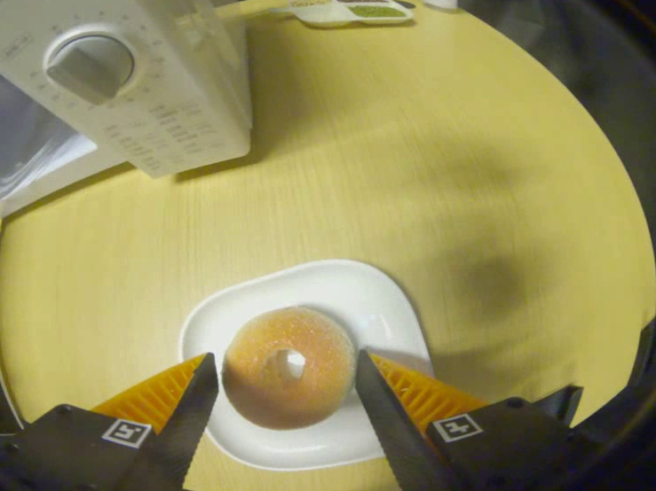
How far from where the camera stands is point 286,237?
0.559 feet

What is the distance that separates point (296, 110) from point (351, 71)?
7.5 cm

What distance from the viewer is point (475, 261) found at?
156 mm

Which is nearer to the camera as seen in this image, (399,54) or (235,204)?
(235,204)

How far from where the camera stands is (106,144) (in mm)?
124

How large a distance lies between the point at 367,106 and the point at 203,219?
0.16 meters

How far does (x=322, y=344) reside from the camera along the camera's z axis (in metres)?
0.12

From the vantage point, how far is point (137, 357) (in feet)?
0.50

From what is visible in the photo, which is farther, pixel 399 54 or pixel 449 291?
pixel 399 54

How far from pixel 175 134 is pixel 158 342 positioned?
155 millimetres

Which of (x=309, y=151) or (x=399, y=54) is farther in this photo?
(x=399, y=54)

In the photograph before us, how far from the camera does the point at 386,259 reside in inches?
6.34

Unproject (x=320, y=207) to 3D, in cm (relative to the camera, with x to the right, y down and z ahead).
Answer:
(-0.4, -2.6, 17.4)

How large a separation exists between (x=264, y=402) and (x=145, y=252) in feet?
0.48

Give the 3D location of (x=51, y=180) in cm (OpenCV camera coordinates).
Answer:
(-26.4, -7.4, 16.8)

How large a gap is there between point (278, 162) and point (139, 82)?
0.369 ft

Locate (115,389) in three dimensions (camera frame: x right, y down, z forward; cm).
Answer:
(-15.9, 13.1, 14.6)

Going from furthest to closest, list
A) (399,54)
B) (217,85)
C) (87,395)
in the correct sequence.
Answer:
(399,54) → (87,395) → (217,85)

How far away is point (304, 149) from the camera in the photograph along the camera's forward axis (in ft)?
0.62

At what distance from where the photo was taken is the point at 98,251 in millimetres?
182

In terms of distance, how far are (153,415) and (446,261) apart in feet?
0.55

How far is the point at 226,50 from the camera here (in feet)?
0.47

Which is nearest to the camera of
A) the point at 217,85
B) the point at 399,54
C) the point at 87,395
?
the point at 217,85
